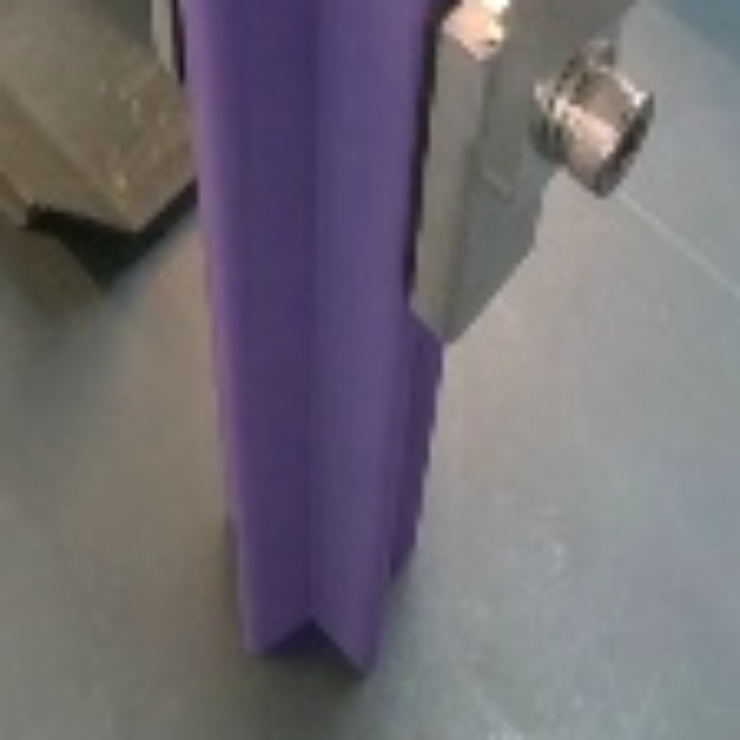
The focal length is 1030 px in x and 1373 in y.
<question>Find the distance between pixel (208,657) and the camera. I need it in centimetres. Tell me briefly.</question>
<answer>It's 22.2 cm away.</answer>
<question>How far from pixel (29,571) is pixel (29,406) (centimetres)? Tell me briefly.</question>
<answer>Around 3.4 cm, point to point.</answer>
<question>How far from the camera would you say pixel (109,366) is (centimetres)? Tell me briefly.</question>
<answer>Roughly 25.2 cm.</answer>
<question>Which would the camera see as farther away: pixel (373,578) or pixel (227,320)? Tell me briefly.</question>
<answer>Pixel (373,578) is deeper.</answer>
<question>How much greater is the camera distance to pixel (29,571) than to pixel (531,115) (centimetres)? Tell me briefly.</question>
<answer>Around 11.5 cm, I think.</answer>
